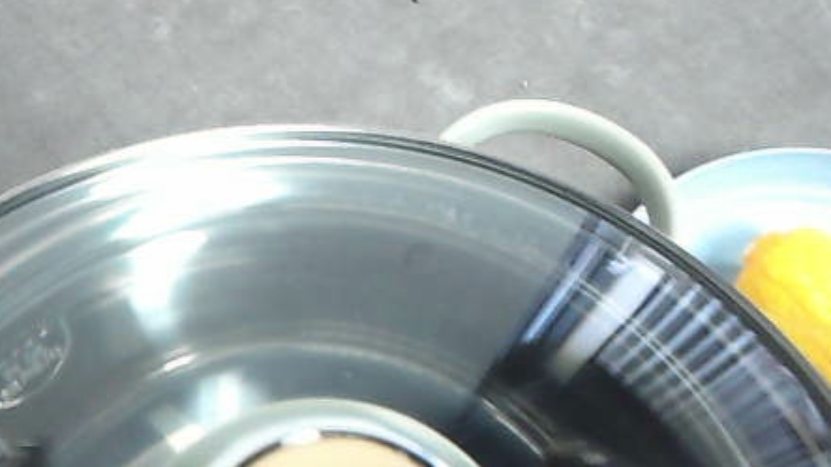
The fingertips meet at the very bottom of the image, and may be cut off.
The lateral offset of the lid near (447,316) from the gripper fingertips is 4 cm to the right.
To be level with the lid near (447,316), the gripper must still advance 9 cm.
